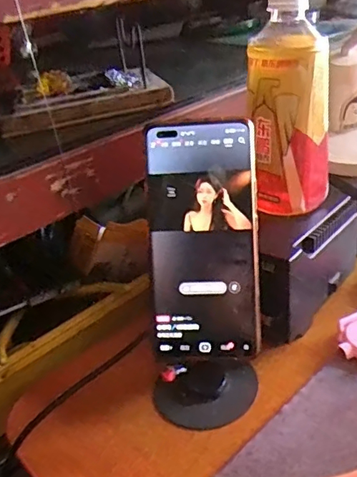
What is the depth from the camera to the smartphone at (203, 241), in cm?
35.5
